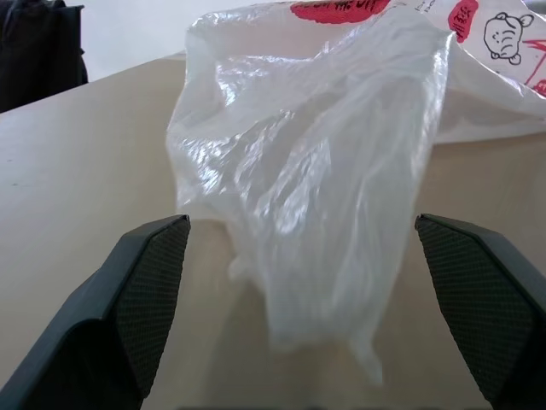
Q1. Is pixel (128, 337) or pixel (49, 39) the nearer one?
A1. Pixel (128, 337)

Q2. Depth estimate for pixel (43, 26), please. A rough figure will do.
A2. 74 centimeters

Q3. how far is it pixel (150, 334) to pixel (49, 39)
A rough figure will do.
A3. 94 centimeters

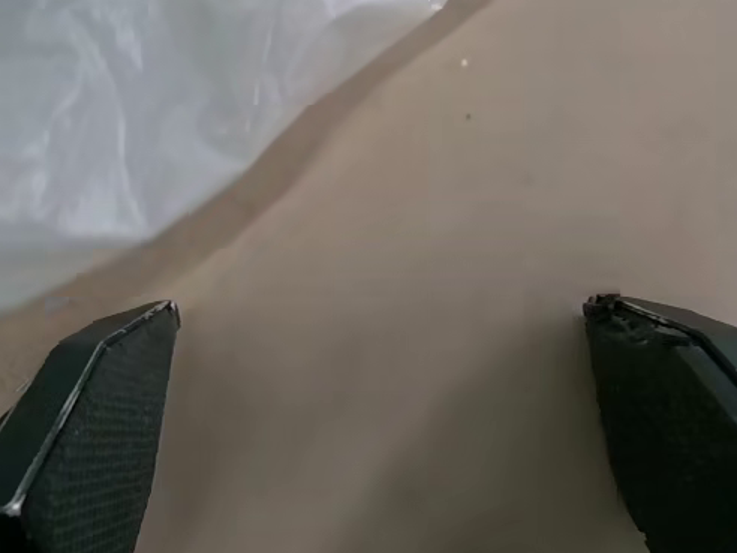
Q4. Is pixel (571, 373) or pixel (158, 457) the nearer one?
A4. Pixel (158, 457)

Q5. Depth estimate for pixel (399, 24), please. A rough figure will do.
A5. 12 centimeters

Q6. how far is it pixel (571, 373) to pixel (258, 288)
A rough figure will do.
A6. 6 centimeters

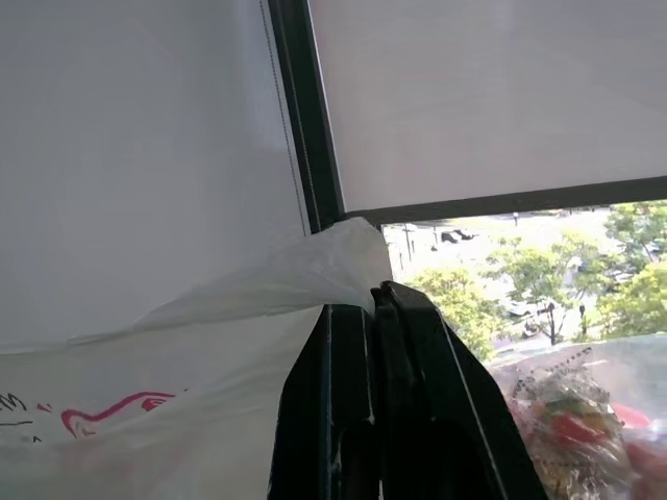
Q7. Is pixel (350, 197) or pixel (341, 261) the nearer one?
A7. Pixel (341, 261)

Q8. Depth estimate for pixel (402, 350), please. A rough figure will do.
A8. 7 centimeters

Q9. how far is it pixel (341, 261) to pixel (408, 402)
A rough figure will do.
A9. 4 centimeters

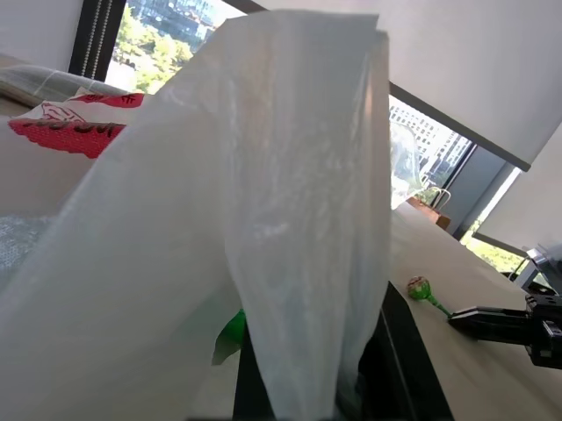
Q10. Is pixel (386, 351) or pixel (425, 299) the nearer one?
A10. Pixel (386, 351)

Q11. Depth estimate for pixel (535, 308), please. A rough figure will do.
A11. 31 centimeters

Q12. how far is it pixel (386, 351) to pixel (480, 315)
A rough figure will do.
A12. 35 centimeters

